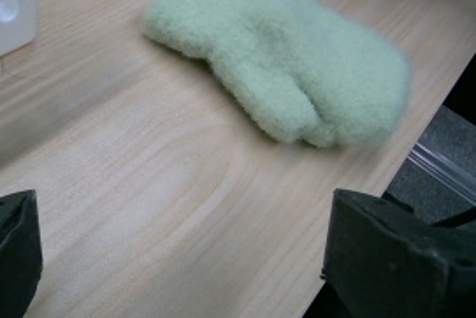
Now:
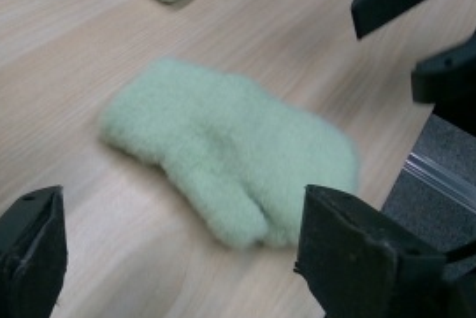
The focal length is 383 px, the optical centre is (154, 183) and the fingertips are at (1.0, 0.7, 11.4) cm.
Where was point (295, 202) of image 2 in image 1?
[348, 95]
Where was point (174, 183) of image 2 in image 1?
[220, 77]
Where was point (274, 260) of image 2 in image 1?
[318, 162]
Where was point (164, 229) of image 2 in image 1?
[207, 122]
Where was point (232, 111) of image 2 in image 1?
[284, 7]
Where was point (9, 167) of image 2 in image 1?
[50, 52]
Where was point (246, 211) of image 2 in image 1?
[296, 99]
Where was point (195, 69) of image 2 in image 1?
out of view
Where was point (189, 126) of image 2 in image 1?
[238, 20]
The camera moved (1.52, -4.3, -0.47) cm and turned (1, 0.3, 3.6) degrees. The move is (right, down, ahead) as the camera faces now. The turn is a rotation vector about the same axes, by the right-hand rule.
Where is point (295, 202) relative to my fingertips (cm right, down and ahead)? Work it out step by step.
In image 1: (348, 95)
Lens distortion: small
With the camera's turn undone = (348, 95) rotated by (-1, -0.3, -3.6) degrees = (339, 90)
Disparity in y = 90 - 202 = -112 px
Pixels from centre = 90 - 183 = -93 px
Depth = (focal length * move down - pixels from centre * move ahead) / disparity = (383 * (-4.3) - (-93) * (-0.47)) / (-112) = (-1646.9 - 43.71) / (-112) = -1690.61 / (-112) = 15.1 cm
Right of the camera = (x - centre x) * depth / focal length = (295 - 154) * 15.1 / 383 = 5.6 cm
Down from the camera = (y - centre y) * depth / focal length = (202 - 183) * 15.1 / 383 = 0.7 cm
Offset = (right, down, depth) - fingertips = (5.6, 0.7, 15.1) - (1.0, 0.7, 11.4) = (4.6, 0.0, 3.7) cm
Would closing now pinch that exact spot? no
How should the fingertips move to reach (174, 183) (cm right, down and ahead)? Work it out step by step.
In image 1: (220, 77)
Lens distortion: small
With the camera's turn undone = (220, 77) rotated by (-1, -0.3, -3.6) degrees = (211, 80)
Disparity in y = 80 - 183 = -103 px
Pixels from centre = 80 - 183 = -103 px
Depth = (focal length * move down - pixels from centre * move ahead) / disparity = (383 * (-4.3) - (-103) * (-0.47)) / (-103) = (-1646.9 - 48.41) / (-103) = -1695.31 / (-103) = 16.5 cm
Right of the camera = (x - centre x) * depth / focal length = (174 - 154) * 16.5 / 383 = 0.9 cm
Down from the camera = (y - centre y) * depth / focal length = (183 - 183) * 16.5 / 383 = 0.0 cm
Offset = (right, down, depth) - fingertips = (0.9, 0.0, 16.5) - (1.0, 0.7, 11.4) = (-0.1, -0.7, 5.1) cm
Would closing now pinch that exact spot? no
